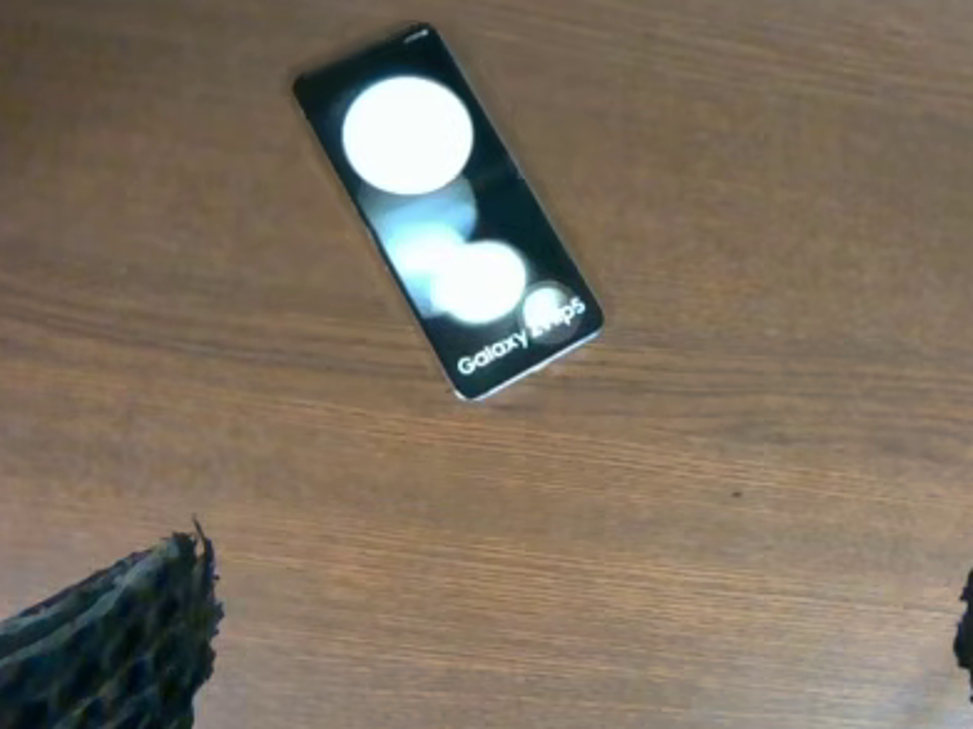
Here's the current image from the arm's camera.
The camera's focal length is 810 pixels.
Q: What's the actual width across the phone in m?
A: 0.07 metres
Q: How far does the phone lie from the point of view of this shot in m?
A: 0.35 metres
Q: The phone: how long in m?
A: 0.17 metres
